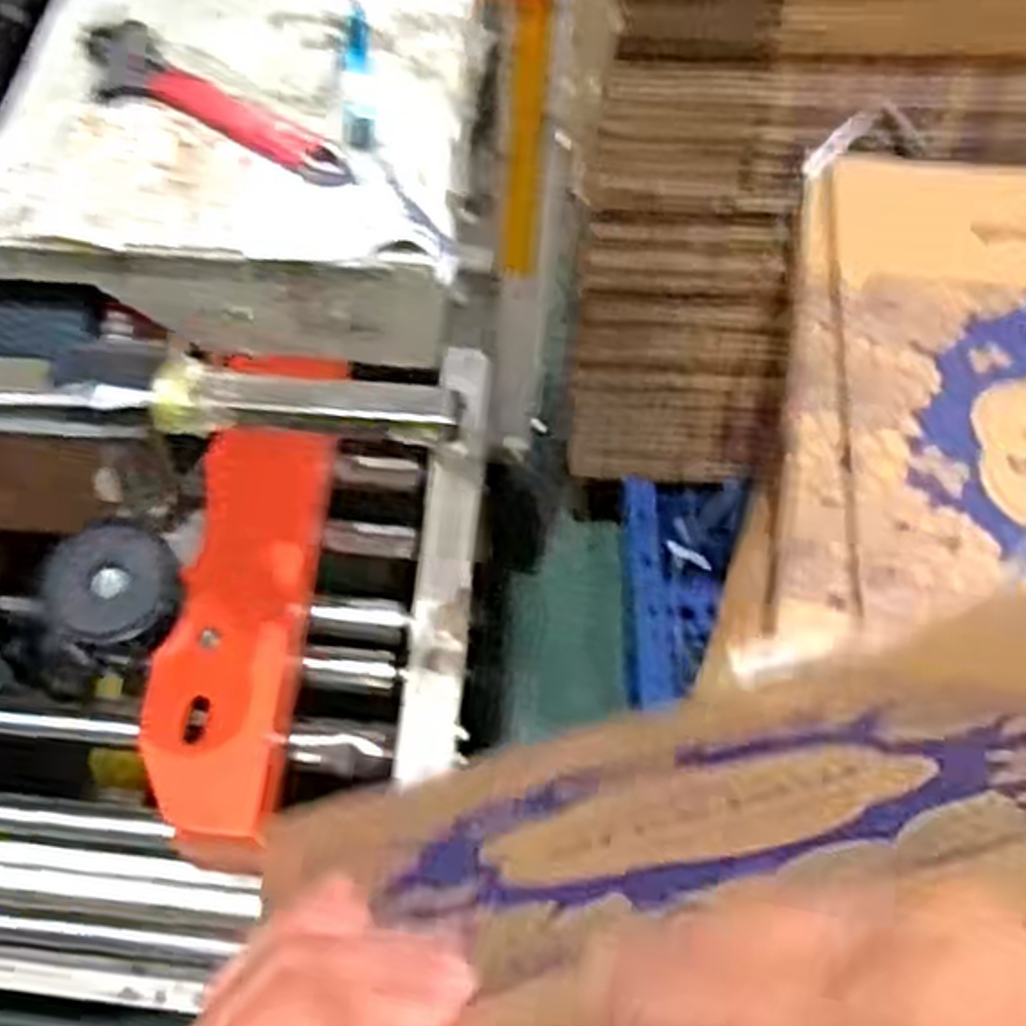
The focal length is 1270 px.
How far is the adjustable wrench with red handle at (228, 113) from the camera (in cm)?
70.6
